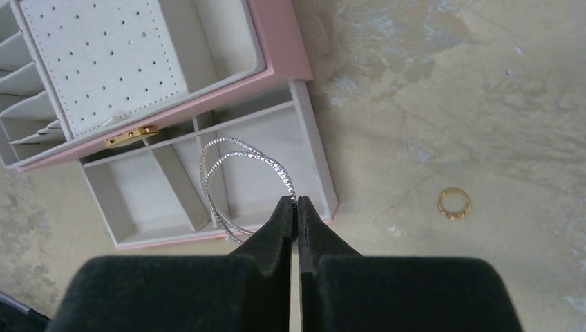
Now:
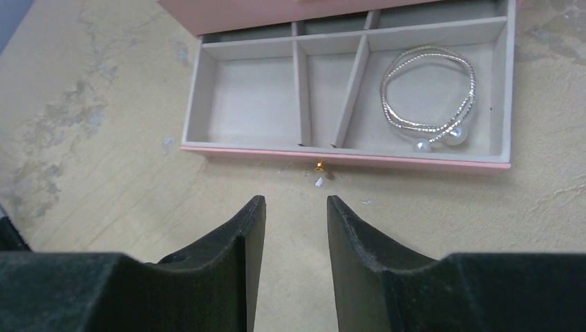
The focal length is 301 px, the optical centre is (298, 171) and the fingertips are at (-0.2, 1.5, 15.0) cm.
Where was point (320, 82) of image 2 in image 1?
[191, 162]
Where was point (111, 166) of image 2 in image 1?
[80, 257]
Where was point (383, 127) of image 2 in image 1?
[249, 186]
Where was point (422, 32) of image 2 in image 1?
[238, 124]
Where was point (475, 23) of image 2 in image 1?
[273, 110]
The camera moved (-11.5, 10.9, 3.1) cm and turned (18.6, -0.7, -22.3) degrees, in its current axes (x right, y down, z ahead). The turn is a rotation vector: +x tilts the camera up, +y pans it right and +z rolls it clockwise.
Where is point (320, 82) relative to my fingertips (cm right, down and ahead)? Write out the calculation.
In image 1: (191, 162)
Lens distortion: small
Without the rotation = (191, 162) rotated by (-18.6, 0.7, 22.3) degrees = (185, 219)
Shift in y = 219 - 82 = 137 px
Pixels from centre = 219 - 171 = 48 px
Depth = (focal length * move down - pixels from centre * move ahead) / shift = (301 * 10.9 - 48 * 3.1) / 137 = (3280.9 - 148.8) / 137 = 3132.1 / 137 = 22.9 cm
Right of the camera = (x - centre x) * depth / focal length = (320 - 298) * 22.9 / 301 = 1.7 cm
Down from the camera = (y - centre y) * depth / focal length = (82 - 171) * 22.9 / 301 = -6.8 cm
From the fingertips = (right, down, depth) - fingertips = (1.7, -6.8, 22.9) - (-0.2, 1.5, 15.0) = (1.9, -8.3, 7.9) cm
Would closing now pinch that exact spot? no
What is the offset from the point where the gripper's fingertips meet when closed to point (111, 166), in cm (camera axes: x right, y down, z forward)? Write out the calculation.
In image 1: (80, 257)
Lens distortion: small
Without the rotation = (80, 257) rotated by (-18.6, 0.7, 22.3) degrees = (25, 268)
Shift in y = 268 - 166 = 102 px
Pixels from centre = 268 - 171 = 97 px
Depth = (focal length * move down - pixels from centre * move ahead) / shift = (301 * 10.9 - 97 * 3.1) / 102 = (3280.9 - 300.7) / 102 = 2980.2 / 102 = 29.2 cm
Right of the camera: about -18.4 cm
Down from the camera: about -0.5 cm
From the fingertips = (right, down, depth) - fingertips = (-18.4, -0.5, 29.2) - (-0.2, 1.5, 15.0) = (-18.2, -2.0, 14.2) cm
Would closing now pinch that exact spot? no
